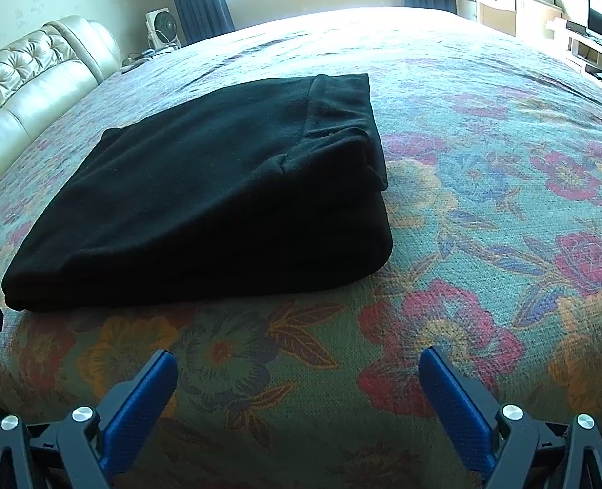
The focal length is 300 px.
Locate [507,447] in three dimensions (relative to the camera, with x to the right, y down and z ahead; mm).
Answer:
(50, 47, 46)

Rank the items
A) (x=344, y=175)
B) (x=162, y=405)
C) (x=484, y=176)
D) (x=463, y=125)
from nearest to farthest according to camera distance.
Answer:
(x=162, y=405) < (x=344, y=175) < (x=484, y=176) < (x=463, y=125)

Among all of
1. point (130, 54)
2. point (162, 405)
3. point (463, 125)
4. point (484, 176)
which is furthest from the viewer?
point (130, 54)

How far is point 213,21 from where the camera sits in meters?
2.232

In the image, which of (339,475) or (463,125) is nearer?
(339,475)

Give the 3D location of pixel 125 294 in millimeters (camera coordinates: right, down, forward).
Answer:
(-100, 27, 149)

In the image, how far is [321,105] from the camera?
0.596 ft

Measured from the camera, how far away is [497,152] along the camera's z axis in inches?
7.88

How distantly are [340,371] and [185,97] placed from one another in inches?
19.92

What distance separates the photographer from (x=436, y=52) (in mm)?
425

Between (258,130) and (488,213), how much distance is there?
15.4 cm

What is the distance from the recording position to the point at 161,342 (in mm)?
144

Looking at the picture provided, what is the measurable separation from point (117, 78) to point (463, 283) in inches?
70.02

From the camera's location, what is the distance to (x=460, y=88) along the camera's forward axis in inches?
11.62

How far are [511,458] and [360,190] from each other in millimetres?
114

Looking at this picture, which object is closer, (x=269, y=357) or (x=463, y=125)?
(x=269, y=357)

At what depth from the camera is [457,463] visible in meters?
0.083

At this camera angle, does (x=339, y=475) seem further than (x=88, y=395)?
No

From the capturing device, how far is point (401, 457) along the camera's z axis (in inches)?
3.59

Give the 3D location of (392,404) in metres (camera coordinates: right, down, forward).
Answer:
(0.038, 0.064, 0.105)

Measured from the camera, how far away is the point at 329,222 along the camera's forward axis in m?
0.132

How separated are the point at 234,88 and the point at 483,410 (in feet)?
0.885

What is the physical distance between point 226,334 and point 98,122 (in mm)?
726
